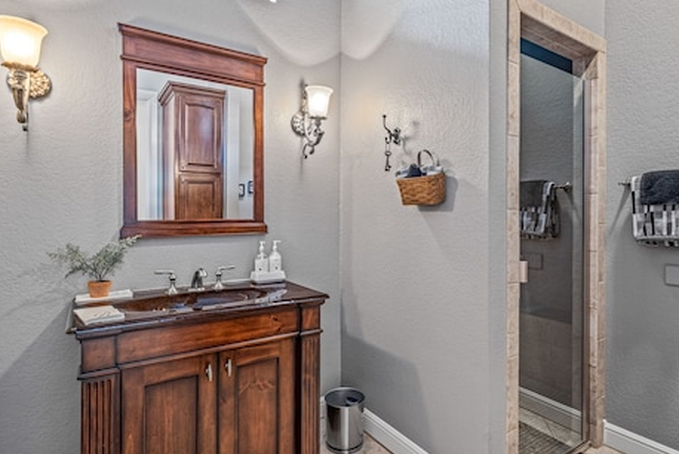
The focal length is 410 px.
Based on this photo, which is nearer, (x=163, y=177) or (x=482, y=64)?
(x=482, y=64)

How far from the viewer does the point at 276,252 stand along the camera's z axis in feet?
7.78

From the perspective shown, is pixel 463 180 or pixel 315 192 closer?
pixel 463 180

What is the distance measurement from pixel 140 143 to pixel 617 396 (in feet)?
9.35

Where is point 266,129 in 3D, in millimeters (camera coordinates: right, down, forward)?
(-417, -559, 2420)

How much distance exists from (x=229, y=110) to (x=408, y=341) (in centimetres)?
158

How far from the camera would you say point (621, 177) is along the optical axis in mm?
2165

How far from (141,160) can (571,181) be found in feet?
7.53

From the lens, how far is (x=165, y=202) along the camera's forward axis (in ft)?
6.99

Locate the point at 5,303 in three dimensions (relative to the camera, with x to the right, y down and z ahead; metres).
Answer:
(-1.41, 0.32, 1.82)

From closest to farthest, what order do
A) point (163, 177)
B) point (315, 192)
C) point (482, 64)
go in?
point (482, 64) → point (163, 177) → point (315, 192)

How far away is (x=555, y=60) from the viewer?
225 cm

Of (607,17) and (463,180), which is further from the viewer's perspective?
(607,17)

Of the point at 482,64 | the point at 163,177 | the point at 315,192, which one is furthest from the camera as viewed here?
the point at 315,192

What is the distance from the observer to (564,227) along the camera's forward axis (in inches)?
90.8

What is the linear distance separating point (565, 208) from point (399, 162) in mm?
1004

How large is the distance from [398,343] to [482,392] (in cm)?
59

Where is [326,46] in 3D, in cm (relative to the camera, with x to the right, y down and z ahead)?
(-7, -113, 263)

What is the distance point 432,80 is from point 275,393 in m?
1.65

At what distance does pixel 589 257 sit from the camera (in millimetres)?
2228

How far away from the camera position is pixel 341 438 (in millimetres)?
2247

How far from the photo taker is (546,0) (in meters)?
1.91

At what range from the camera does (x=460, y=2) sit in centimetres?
181
